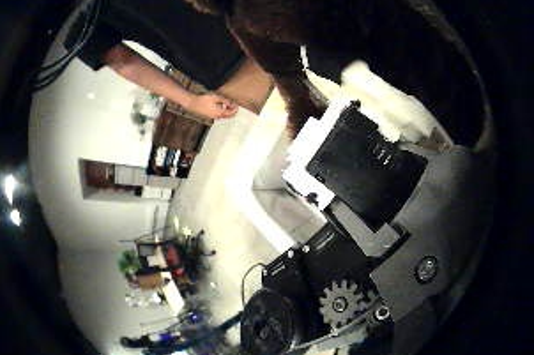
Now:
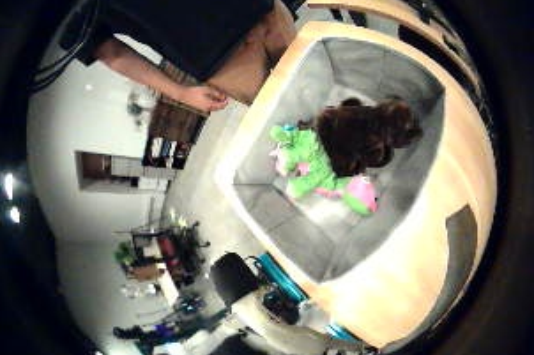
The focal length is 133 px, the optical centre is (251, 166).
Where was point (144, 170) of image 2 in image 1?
[147, 179]
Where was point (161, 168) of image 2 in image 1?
[165, 177]
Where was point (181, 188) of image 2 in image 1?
[185, 197]
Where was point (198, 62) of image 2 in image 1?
[210, 71]
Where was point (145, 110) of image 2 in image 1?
[149, 119]
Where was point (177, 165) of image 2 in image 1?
[181, 174]
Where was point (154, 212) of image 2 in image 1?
[158, 221]
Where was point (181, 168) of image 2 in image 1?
[184, 178]
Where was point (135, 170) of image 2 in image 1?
[139, 179]
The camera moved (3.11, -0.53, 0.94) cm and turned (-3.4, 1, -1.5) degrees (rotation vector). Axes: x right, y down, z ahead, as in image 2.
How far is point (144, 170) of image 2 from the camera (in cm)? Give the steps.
In image 1: (147, 179)
Lens distortion: too large to triangulate
Estimated depth ≈ 212.1 cm
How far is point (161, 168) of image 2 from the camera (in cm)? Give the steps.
In image 1: (165, 177)
Lens distortion: too large to triangulate
Estimated depth ≈ 237.5 cm
